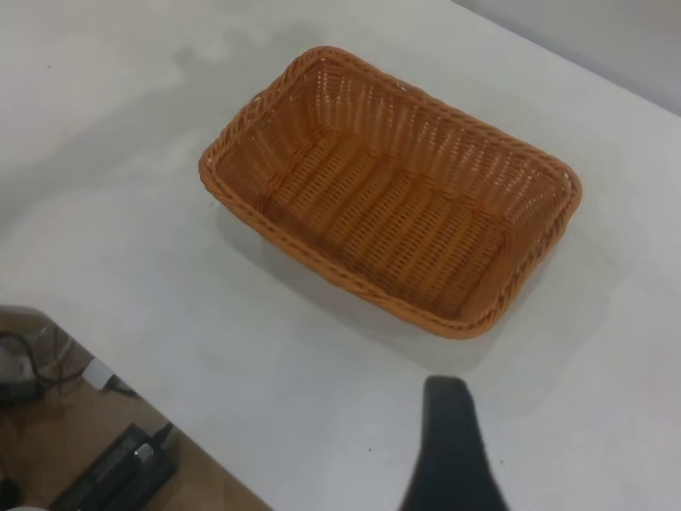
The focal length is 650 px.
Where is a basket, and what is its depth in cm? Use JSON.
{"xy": [419, 208], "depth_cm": 63.4}
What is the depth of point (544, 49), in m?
0.743
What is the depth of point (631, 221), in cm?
63.8
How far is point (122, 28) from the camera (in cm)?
77.1
